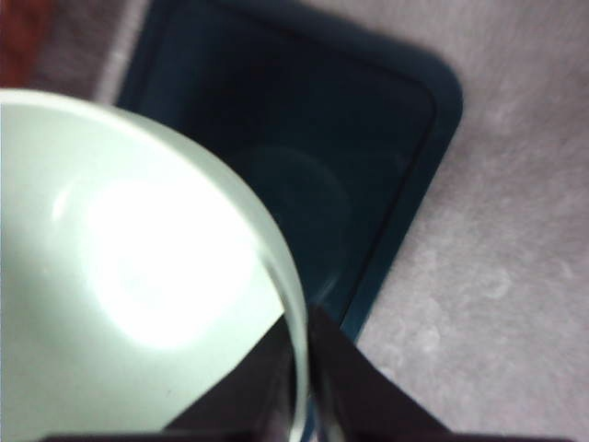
point (x=389, y=193)/point (x=87, y=343) farther from lens: Point (x=389, y=193)
point (x=236, y=91) distance from viewpoint: 8.1 inches
point (x=542, y=88) observed depth: 7.4 inches
